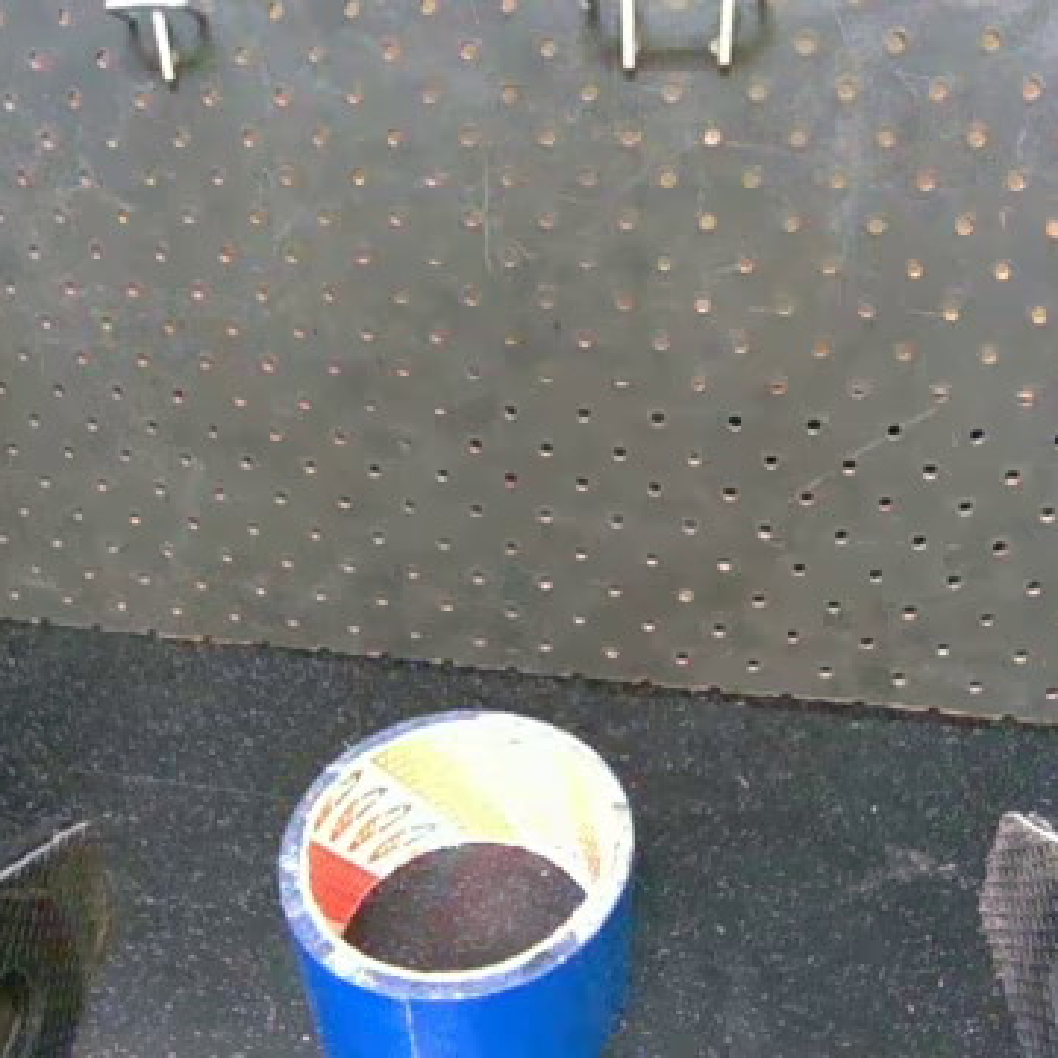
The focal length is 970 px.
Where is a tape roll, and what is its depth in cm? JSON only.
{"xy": [456, 836], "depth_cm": 30.1}
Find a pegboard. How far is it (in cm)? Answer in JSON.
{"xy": [894, 368], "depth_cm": 30.7}
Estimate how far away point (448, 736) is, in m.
0.282
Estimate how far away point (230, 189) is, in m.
0.336
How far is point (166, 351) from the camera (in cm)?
36.4
